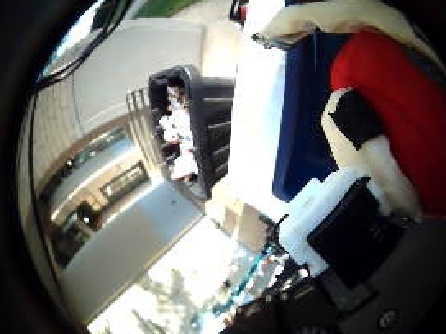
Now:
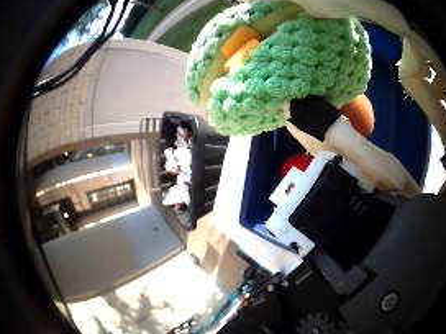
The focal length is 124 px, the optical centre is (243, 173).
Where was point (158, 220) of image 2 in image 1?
[173, 193]
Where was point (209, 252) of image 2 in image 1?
[227, 216]
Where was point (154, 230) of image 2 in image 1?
[172, 203]
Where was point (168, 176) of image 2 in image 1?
[170, 147]
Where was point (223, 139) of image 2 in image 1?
[228, 90]
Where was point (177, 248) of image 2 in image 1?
[197, 216]
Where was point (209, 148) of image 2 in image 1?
[209, 102]
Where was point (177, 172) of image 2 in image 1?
[179, 141]
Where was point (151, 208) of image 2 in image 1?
[165, 183]
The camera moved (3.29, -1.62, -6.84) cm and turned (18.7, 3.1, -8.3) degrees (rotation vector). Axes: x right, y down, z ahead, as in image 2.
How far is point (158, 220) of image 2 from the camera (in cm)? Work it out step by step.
Match in image 1: (173, 193)
Lens distortion: too large to triangulate
Depth by eye ≈ 313.5 cm
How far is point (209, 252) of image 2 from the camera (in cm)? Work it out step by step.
Match in image 1: (227, 216)
Lens distortion: too large to triangulate
Depth by eye ≈ 209.9 cm
